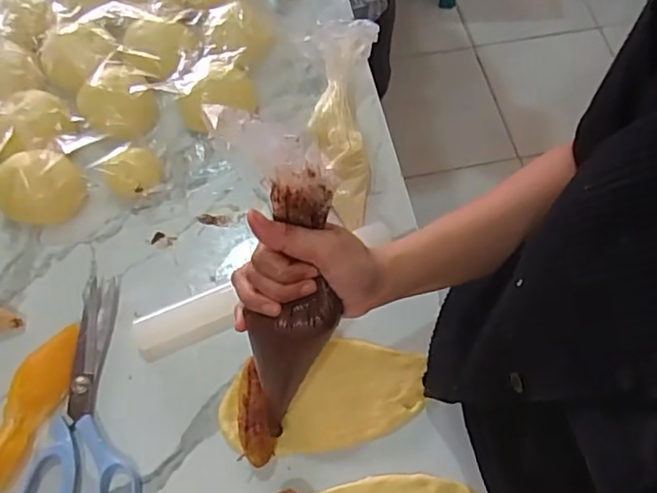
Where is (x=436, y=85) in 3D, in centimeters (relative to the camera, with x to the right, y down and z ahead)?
(31.3, -46.6, 171.1)

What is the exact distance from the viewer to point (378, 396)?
0.47m

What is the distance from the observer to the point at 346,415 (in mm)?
462

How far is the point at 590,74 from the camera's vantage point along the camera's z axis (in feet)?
5.83

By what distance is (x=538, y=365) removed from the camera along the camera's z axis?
30.1cm

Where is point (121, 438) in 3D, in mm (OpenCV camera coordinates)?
(-156, 145, 456)

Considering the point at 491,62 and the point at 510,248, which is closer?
the point at 510,248

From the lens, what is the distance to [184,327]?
0.49 m

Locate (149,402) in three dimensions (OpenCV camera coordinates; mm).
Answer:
(-140, 122, 473)

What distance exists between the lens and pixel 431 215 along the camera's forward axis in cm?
148.6

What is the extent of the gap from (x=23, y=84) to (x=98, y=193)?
0.13 m

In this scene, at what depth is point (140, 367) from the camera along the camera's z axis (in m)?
0.48

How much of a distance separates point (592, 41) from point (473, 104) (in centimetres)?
49.9

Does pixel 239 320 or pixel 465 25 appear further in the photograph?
pixel 465 25

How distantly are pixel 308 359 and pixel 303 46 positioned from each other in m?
0.34

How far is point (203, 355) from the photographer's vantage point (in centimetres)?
49.0

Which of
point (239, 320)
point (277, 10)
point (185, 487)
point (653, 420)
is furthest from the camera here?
point (277, 10)

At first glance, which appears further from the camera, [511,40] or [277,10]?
[511,40]

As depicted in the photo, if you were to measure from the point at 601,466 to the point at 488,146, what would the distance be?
1.46 m

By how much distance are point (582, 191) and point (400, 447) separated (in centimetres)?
26.2

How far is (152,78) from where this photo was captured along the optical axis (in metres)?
0.56

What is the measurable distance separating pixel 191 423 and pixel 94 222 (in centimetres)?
20.5

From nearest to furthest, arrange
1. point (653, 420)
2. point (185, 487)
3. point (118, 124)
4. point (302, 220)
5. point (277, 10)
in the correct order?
point (653, 420) → point (302, 220) → point (185, 487) → point (118, 124) → point (277, 10)
